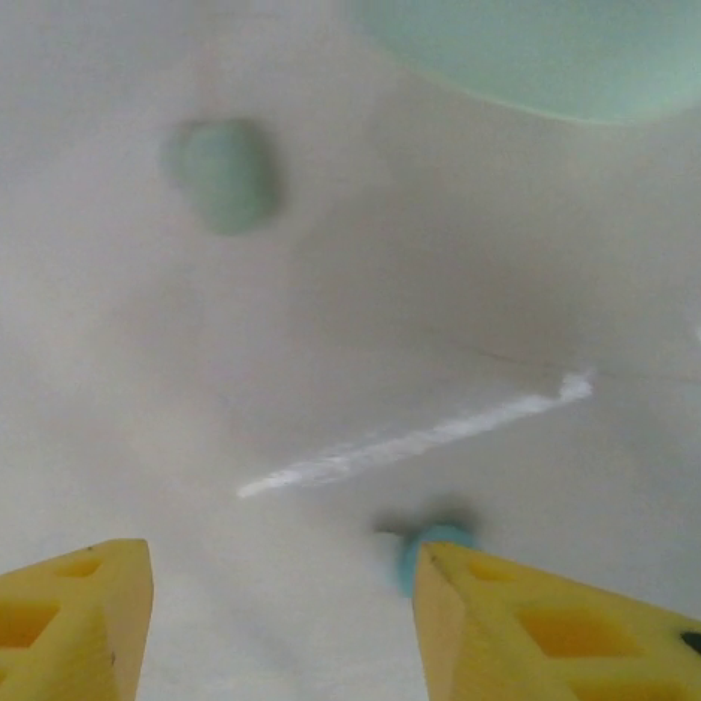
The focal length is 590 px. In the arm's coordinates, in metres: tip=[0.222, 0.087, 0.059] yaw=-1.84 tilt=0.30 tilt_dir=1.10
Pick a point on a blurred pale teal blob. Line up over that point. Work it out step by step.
Blurred pale teal blob: at (226, 175)
Going straight down, the gripper lands at: (342, 424)
Gap right in the picture ≈ -0.026 m
Gap up in the picture ≈ 0.055 m
Picture right, in the arm's axes = (cos(yaw), sin(yaw)) = (cos(-1.84), sin(-1.84)) = (-0.266, -0.964)
Picture up, in the arm's axes = (-sin(yaw), cos(yaw)) = (0.964, -0.266)
Move = gap right · picture right + gap up · picture up = -0.026 · (-0.266, -0.964) + 0.055 · (0.964, -0.266) = (0.060, 0.010) m
New position = tip + move = (0.222, 0.087) + (0.060, 0.010) = (0.282, 0.097) m
Distance to move = √(0.060² + 0.010²) = 0.061 m
Lined up before the move (within 0.02 m)? 0.061 ≥ 0.02, so no
